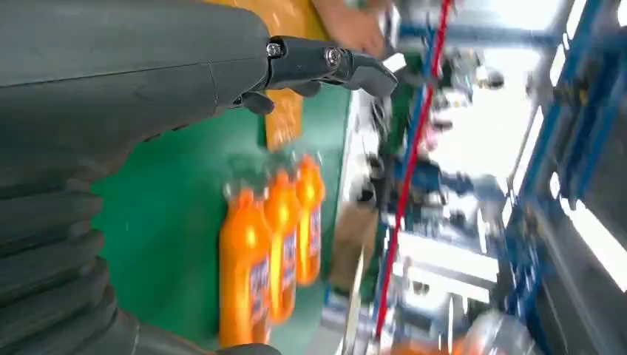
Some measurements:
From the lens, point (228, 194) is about 17.1 inches away.
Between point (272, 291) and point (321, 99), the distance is 16.3 inches.
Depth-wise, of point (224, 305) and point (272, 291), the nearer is point (224, 305).
